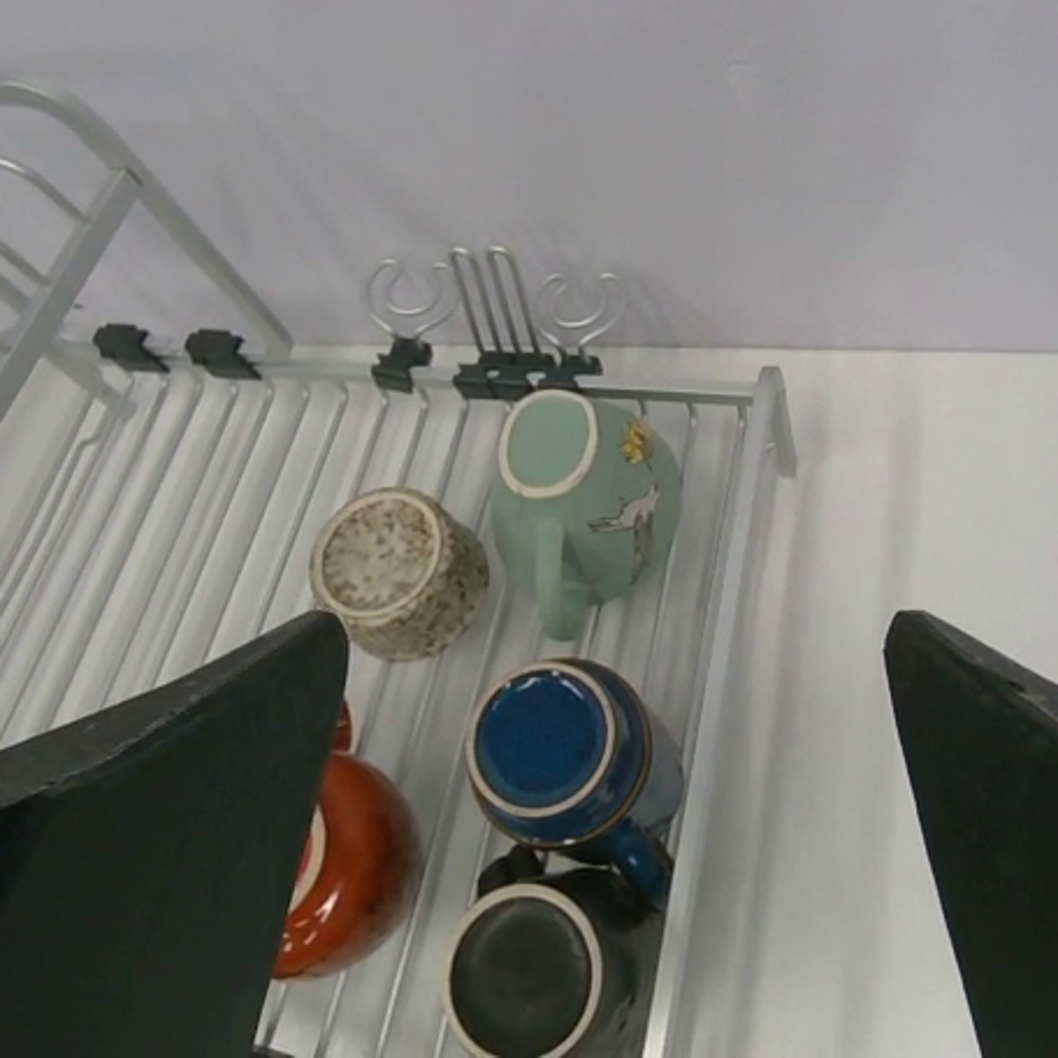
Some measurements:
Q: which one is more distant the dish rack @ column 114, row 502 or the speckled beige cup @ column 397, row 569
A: dish rack
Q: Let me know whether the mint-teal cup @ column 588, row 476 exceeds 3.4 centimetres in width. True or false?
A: True.
